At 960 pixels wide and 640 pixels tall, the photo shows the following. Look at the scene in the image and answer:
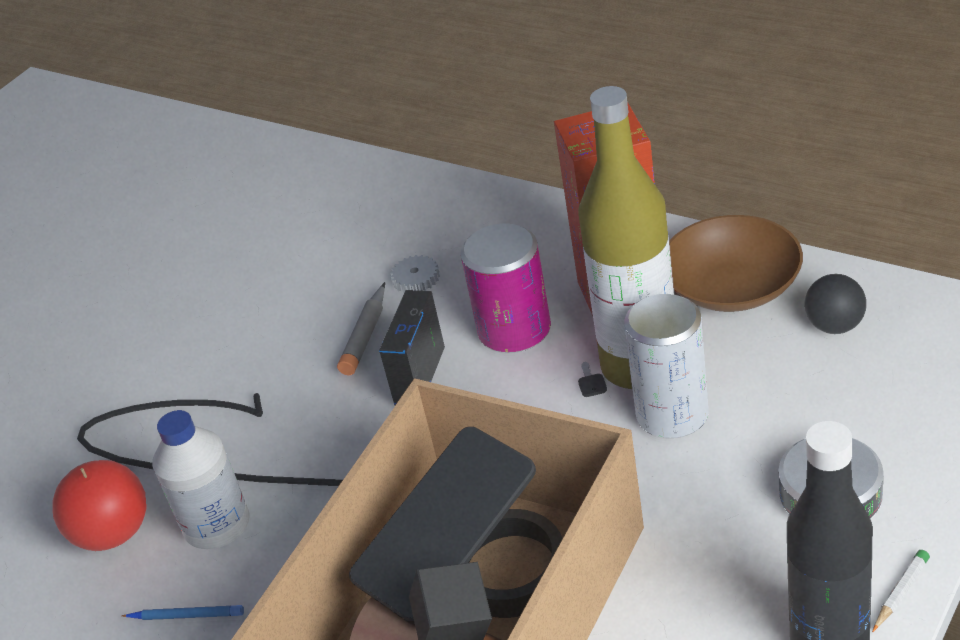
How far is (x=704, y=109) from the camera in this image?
3.13 meters

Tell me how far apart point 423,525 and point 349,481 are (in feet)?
0.24

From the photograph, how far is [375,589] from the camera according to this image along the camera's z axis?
44.28 inches

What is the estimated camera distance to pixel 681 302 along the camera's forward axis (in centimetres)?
126.6

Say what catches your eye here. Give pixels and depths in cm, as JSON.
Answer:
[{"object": "box", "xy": [412, 342], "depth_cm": 136.2}, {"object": "gear", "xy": [415, 274], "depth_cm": 153.2}]

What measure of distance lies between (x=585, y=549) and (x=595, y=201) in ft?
1.00

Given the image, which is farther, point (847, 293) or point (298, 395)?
point (298, 395)

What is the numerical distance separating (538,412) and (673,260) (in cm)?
33.5

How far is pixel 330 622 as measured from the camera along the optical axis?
46.70 inches

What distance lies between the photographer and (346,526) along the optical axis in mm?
1180

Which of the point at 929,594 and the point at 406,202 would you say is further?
the point at 406,202

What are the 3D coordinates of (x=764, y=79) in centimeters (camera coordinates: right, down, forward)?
(61.9, -52.3, 317.6)

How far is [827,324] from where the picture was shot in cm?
135.4

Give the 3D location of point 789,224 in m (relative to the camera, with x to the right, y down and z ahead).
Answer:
(0.592, -0.183, 2.794)

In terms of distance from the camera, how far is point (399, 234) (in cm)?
160.7

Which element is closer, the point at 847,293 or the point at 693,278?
the point at 847,293

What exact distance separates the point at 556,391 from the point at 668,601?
0.27 metres

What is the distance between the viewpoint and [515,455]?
3.797 ft
